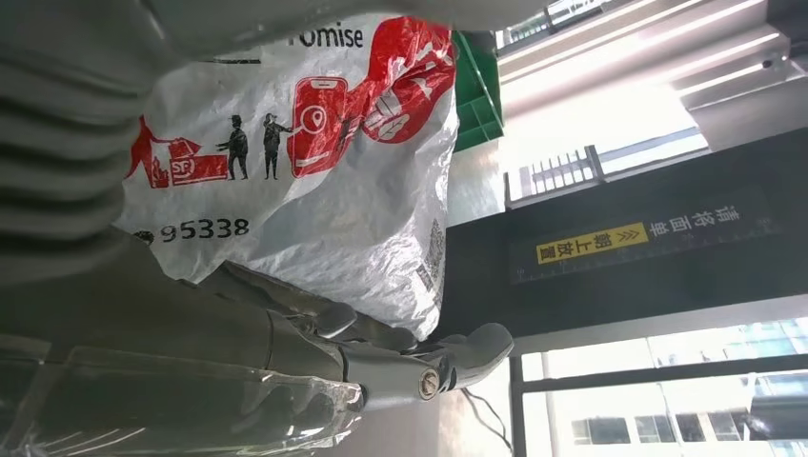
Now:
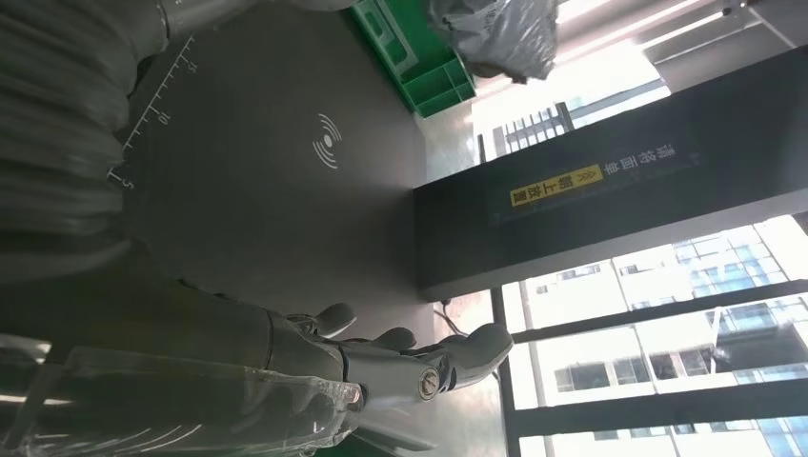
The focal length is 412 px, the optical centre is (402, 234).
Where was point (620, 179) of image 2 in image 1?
[670, 243]
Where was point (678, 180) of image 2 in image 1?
[743, 250]
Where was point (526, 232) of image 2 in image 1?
[554, 295]
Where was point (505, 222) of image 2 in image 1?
[530, 280]
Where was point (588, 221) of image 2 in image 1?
[629, 289]
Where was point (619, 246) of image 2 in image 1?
[666, 322]
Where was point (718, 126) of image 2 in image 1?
[794, 189]
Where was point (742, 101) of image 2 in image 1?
out of view
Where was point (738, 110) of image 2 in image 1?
out of view
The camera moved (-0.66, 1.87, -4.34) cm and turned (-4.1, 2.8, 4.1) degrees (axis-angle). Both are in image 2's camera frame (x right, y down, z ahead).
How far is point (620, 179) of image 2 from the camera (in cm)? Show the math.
Same point in image 1: (670, 243)
Lens distortion: small
Without the rotation = (670, 243) rotated by (4.1, -2.8, -4.1) degrees = (642, 196)
Shift in x = 642 - 620 = 22 px
Pixels from centre = 642 - 402 = 240 px
Depth = (focal length * move right - pixels from centre * move ahead) / shift = (412 * (-0.66) - 240 * (-4.34)) / 22 = (-271.92 - (-1041.6)) / 22 = 769.68 / 22 = 35.0 cm
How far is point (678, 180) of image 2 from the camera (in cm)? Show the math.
Same point in image 1: (743, 250)
Lens distortion: small
Without the rotation = (743, 250) rotated by (4.1, -2.8, -4.1) degrees = (710, 198)
Shift in x = 710 - 678 = 32 px
Pixels from centre = 710 - 402 = 308 px
Depth = (focal length * move right - pixels from centre * move ahead) / shift = (412 * (-0.66) - 308 * (-4.34)) / 32 = (-271.92 - (-1336.72)) / 32 = 1064.8 / 32 = 33.3 cm
